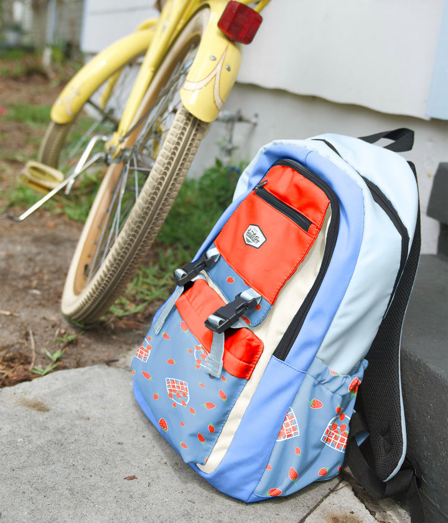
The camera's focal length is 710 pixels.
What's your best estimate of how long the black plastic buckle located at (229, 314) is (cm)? 6.7
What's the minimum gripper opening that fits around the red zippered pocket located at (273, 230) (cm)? 10.0
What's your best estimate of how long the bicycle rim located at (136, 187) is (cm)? 52.7
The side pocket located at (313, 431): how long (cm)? 18.3
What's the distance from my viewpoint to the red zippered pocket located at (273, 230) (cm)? 85.8
